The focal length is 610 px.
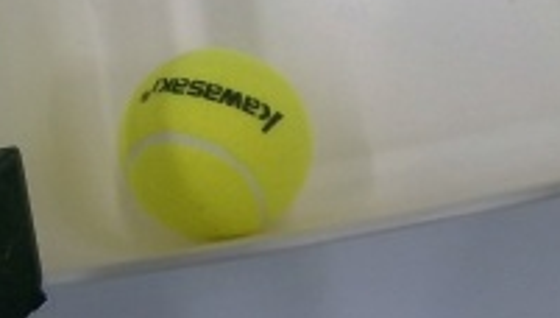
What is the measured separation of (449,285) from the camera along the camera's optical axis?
0.25m

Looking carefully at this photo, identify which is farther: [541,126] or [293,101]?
[541,126]

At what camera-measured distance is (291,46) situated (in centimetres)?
25.9

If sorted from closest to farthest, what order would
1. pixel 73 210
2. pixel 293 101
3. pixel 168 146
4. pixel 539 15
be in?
pixel 168 146 → pixel 293 101 → pixel 73 210 → pixel 539 15

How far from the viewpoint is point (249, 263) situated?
25.0 centimetres

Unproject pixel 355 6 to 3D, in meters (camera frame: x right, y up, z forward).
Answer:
(0.033, 0.065, 0.262)

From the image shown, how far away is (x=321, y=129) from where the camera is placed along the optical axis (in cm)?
25.3

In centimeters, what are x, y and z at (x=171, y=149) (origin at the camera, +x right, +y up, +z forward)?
(-3.2, 0.3, 18.4)

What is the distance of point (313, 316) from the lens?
0.814 feet

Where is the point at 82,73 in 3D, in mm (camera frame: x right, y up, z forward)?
(-81, 35, 252)

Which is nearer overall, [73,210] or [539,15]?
[73,210]

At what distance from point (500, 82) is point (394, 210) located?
2.88 inches

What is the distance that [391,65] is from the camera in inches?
10.20

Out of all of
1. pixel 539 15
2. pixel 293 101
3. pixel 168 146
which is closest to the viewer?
pixel 168 146

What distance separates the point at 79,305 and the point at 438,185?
0.511ft

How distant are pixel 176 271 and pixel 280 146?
87 millimetres

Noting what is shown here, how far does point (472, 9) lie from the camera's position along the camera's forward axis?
10.41 inches

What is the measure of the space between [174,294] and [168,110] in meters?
0.10

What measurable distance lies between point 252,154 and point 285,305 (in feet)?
0.29

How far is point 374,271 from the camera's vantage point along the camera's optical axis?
9.89 inches

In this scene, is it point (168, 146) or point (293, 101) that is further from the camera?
point (293, 101)

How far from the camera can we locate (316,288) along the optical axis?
0.819 ft

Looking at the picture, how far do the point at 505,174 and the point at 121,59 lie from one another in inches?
6.61
